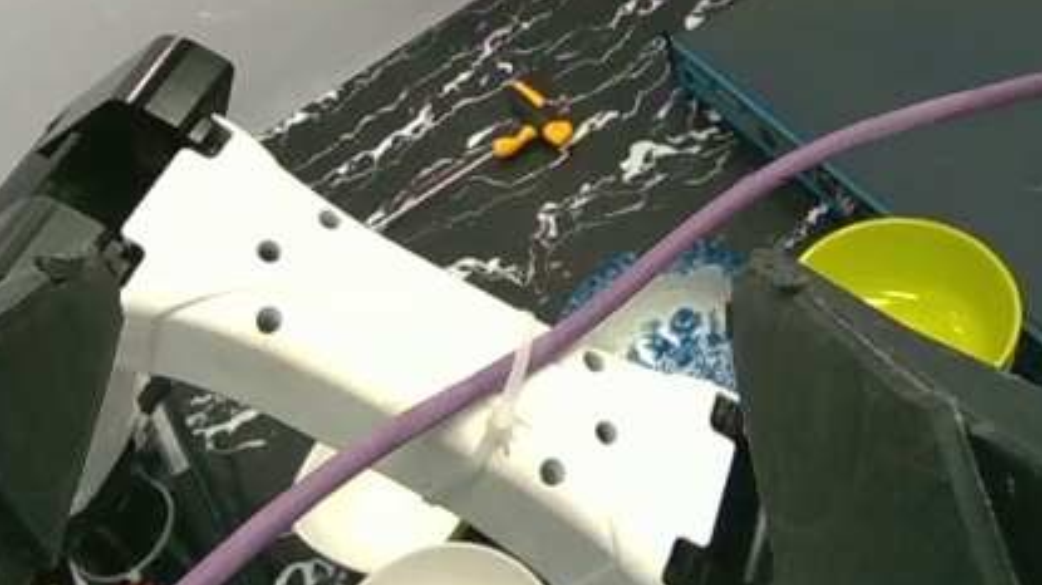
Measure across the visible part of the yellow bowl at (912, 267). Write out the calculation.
Physical size ≈ 9.6 cm
Edges: (840, 231), (1019, 321)
Size in pixels = √((1019 − 840)² + (321 − 231)²) = 200 px
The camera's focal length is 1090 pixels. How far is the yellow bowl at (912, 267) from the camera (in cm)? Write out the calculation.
Depth = focal length × physical size / size in pixels = 1090 × 9.6 / 200 = 52.3 cm
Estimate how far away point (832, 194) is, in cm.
67.4
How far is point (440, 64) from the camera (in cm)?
90.4
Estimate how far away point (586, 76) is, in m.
0.839
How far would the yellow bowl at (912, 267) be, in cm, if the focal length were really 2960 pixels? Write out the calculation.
Depth = focal length × physical size / size in pixels = 2960 × 9.6 / 200 = 142.1 cm
